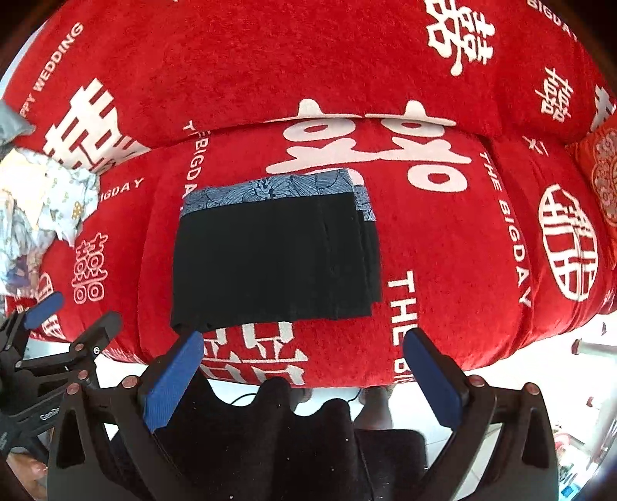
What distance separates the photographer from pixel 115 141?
39.2cm

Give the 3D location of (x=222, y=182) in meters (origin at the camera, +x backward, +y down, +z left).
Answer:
(-0.408, -0.148, 0.149)

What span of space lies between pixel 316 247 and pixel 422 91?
0.356 m

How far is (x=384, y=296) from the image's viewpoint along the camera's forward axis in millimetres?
324

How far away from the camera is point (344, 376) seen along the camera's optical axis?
341 millimetres

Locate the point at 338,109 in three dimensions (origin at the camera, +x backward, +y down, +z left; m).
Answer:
(-0.362, -0.274, -0.063)

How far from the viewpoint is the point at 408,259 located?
327mm

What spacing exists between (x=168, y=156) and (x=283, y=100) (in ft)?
1.010

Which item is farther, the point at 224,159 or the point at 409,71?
the point at 224,159

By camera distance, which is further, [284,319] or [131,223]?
[131,223]

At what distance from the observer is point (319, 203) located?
29.4 cm

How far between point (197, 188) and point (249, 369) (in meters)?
0.345

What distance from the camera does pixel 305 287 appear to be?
276 millimetres

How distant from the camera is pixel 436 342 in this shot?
30.7cm

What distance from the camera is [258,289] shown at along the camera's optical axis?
0.938 ft

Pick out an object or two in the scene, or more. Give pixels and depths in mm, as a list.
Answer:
- red sofa cushion (443,246): 325 mm

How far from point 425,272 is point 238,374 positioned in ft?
1.129
